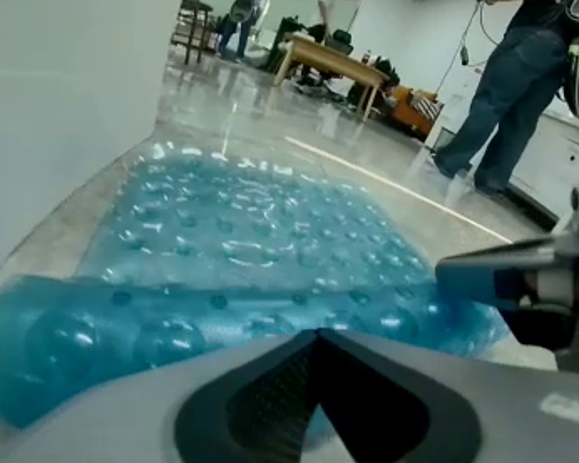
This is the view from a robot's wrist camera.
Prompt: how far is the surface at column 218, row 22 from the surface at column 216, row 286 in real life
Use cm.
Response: Around 540.2 centimeters.

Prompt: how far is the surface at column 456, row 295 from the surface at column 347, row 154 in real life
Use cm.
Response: Around 61.8 centimeters.

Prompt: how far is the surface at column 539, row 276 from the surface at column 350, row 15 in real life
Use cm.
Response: Around 573.6 centimeters.

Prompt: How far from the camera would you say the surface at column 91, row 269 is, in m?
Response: 0.161 meters.

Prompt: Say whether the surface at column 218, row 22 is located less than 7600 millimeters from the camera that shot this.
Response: yep

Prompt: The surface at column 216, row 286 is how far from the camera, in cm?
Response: It's roughly 19.3 centimeters from the lens.

